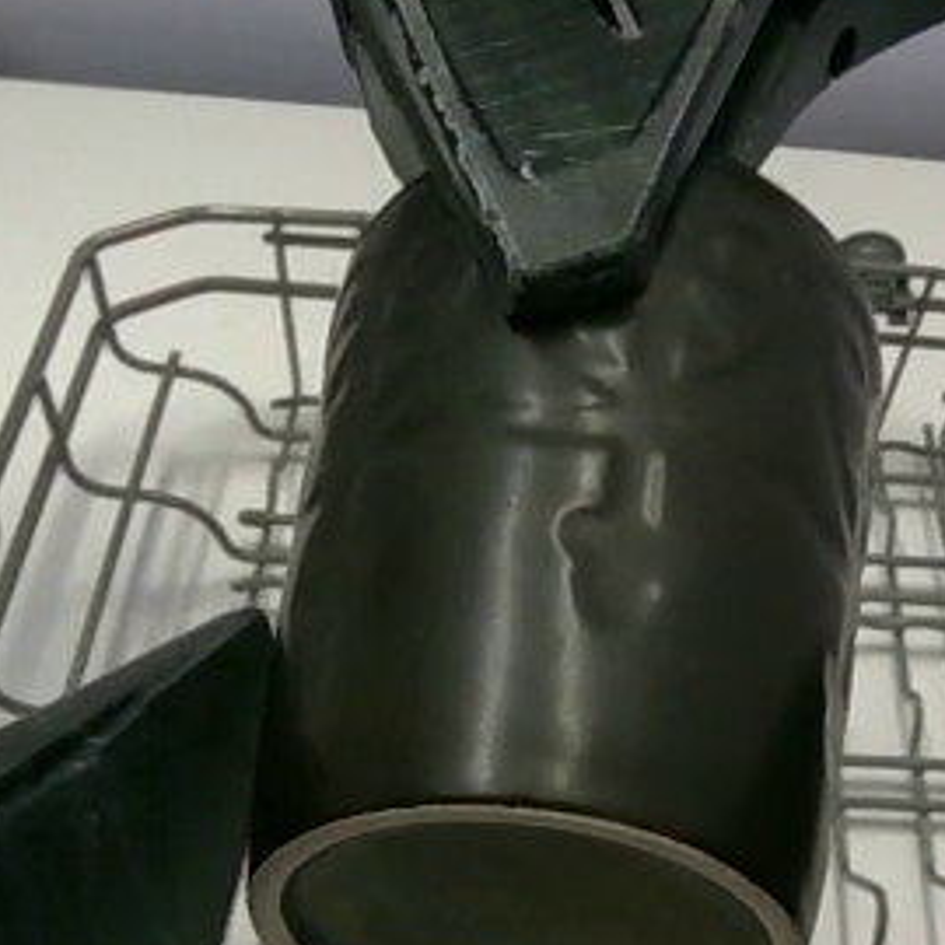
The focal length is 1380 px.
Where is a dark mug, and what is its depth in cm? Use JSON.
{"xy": [565, 673], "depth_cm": 11.1}
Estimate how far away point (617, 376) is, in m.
0.128
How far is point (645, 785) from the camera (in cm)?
10.8
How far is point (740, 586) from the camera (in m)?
0.122
